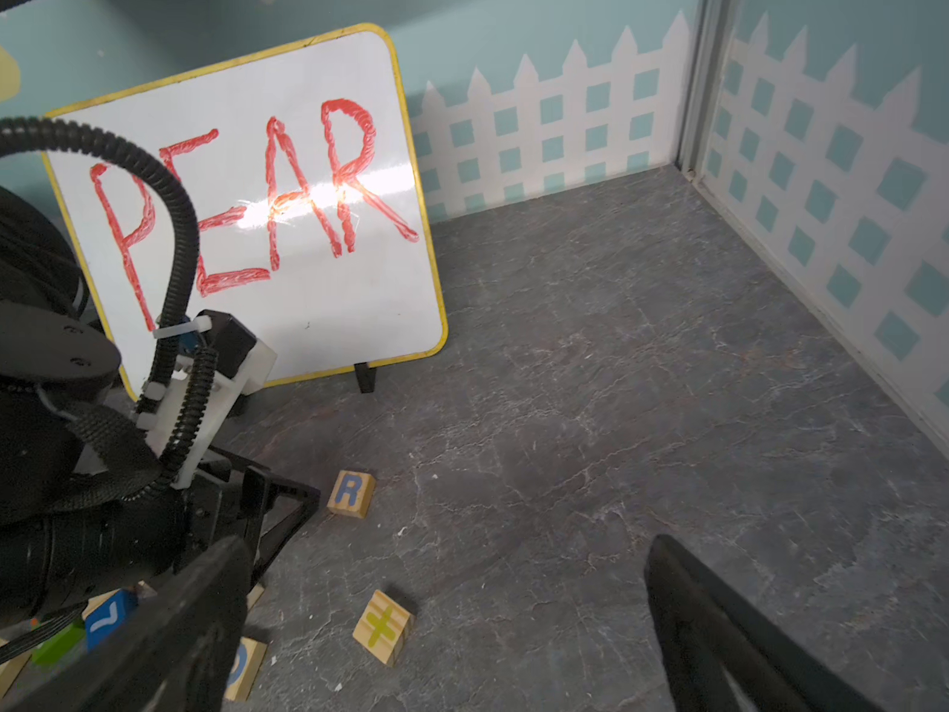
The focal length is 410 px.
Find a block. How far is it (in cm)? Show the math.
Pixel: (386, 622)
Edges: (361, 616), (404, 639)
Size in pixels = sqrt((404 - 361)**2 + (639 - 616)**2) = 49 px
Physical size ~ 3.2 cm
Depth = focal length * physical size / size in pixels = 410 * 3.2 / 49 = 26.8 cm
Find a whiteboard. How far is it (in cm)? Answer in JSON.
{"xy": [334, 292], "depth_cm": 40.3}
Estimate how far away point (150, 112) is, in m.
0.376
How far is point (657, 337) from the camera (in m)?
0.385
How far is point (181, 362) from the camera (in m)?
0.232
